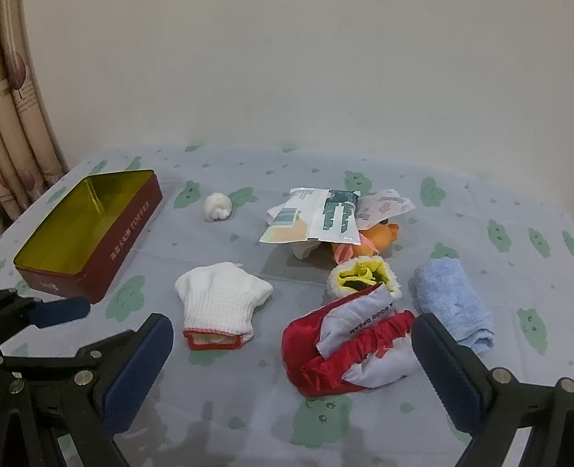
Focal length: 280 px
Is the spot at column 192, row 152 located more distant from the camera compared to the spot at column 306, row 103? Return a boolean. True
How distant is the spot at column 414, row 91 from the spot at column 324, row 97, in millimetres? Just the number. 155
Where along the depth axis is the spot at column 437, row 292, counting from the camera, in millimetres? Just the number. 246
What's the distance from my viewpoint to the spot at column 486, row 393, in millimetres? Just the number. 52
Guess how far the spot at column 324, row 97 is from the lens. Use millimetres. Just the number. 442
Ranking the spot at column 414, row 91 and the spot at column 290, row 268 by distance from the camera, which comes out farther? spot at column 414, row 91
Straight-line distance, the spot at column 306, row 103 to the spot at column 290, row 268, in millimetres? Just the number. 302
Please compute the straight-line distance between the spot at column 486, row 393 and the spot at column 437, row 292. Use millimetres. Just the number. 217
